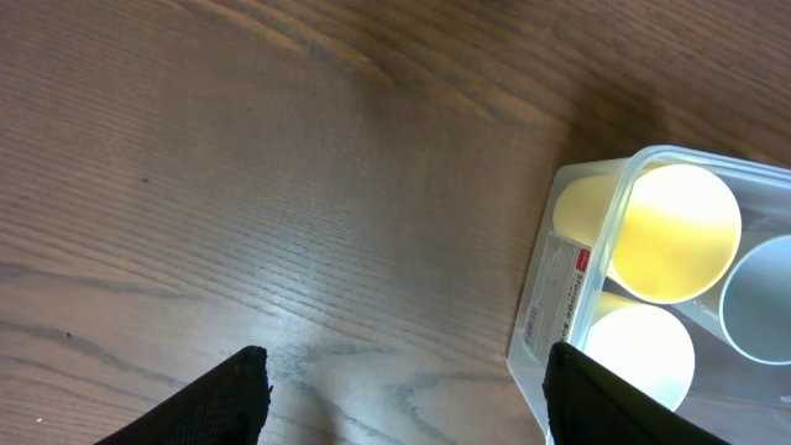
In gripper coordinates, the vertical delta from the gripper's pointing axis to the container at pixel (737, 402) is 9 in down.
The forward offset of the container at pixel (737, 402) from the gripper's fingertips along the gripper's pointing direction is 7 in.
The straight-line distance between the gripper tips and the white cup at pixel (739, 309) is 10 in.
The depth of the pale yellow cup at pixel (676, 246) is 9 in.
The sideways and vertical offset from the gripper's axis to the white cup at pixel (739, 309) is 8 in to the right and 3 in down.
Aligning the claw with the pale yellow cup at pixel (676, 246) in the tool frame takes 7 in to the right and 2 in down.
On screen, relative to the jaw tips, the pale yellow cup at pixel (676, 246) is higher.
